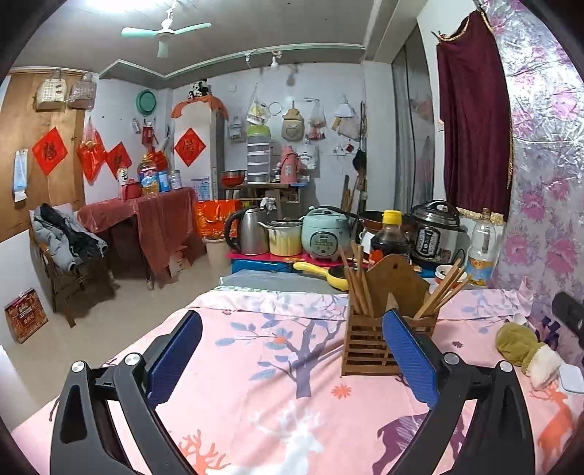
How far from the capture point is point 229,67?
1.883m

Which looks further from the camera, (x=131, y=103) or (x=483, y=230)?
(x=131, y=103)

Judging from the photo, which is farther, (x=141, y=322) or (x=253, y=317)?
(x=141, y=322)

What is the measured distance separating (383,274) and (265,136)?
201.7cm

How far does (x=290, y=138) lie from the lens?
221.4cm

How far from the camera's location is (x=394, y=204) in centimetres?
214.0

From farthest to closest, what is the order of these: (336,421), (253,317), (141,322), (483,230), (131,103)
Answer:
(131,103) > (141,322) > (483,230) > (253,317) > (336,421)

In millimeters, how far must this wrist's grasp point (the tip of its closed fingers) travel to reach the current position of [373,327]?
229

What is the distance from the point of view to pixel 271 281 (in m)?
0.783

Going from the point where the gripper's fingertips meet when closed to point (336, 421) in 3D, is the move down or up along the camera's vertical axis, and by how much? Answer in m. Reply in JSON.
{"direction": "down", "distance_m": 0.198}

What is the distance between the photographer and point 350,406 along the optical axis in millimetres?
258

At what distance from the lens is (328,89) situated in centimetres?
198.6

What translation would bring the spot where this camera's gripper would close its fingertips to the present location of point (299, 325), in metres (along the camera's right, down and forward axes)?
(0.014, 0.136, 0.350)

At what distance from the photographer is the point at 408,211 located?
6.988ft

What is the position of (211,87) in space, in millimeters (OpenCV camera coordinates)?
(-1023, -2019, 2137)

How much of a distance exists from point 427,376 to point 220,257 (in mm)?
2035

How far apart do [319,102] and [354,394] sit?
2544mm

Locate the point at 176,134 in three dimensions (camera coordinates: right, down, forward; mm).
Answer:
(-1328, -1303, 2070)

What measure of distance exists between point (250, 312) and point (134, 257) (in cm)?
226.9

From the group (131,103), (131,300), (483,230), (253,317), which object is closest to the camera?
(253,317)

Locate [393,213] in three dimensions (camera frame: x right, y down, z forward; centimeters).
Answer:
(17.4, -6.1, 35.8)

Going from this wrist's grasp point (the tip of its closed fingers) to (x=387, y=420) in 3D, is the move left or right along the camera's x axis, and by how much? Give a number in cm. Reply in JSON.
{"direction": "right", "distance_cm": 13.0}

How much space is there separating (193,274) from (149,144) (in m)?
1.846

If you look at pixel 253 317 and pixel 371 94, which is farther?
pixel 371 94

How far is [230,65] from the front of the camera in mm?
1852

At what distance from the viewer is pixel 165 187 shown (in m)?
1.606

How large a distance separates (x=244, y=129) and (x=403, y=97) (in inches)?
70.51
